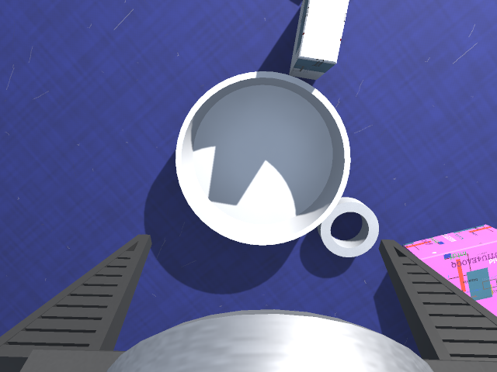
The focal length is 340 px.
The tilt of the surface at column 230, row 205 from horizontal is 0°.
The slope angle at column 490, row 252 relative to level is 0°.
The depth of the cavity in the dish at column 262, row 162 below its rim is 4cm.
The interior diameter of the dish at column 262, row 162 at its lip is 12cm.
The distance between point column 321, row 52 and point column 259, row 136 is 10cm.
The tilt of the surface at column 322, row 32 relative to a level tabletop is 0°.
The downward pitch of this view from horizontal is 79°.
